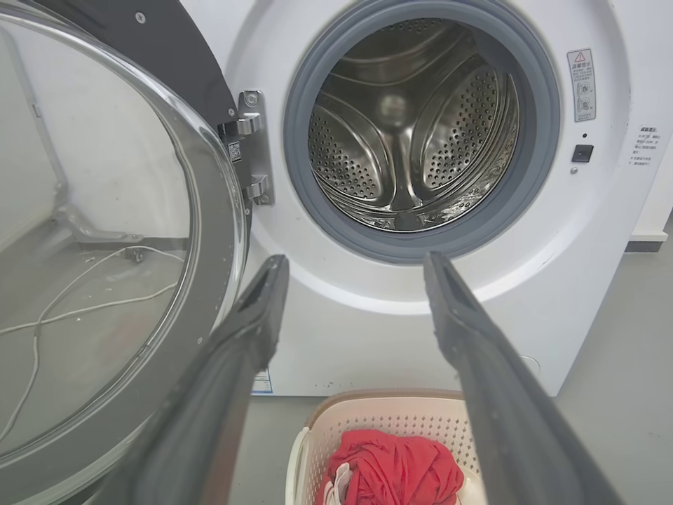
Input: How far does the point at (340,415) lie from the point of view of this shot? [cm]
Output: 51.5 cm
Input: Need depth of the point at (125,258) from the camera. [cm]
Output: 29.5 cm
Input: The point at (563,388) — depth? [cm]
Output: 66.5 cm
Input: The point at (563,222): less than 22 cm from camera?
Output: no
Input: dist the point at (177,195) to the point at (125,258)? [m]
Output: 0.067 m
